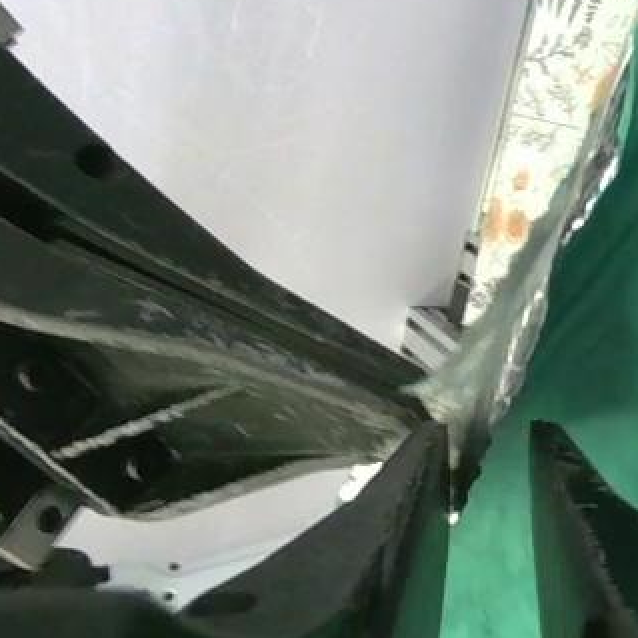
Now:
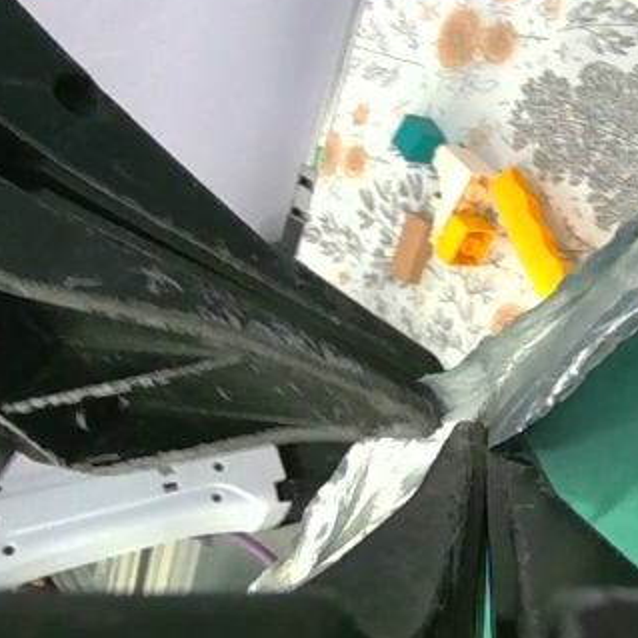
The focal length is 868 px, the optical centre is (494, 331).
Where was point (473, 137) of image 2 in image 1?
hidden
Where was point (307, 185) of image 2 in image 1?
[472, 250]
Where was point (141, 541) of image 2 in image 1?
hidden
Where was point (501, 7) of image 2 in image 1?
out of view
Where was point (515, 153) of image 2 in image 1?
out of view
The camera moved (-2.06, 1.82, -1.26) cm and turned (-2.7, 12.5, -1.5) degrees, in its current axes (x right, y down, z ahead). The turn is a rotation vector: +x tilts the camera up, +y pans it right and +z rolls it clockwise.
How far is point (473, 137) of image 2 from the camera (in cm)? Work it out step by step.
Match in image 1: hidden, so can't triangulate
Depth by eye: about 62.6 cm
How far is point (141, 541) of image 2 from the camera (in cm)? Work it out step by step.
Match in image 1: hidden, so can't triangulate
Depth by eye: about 47.9 cm
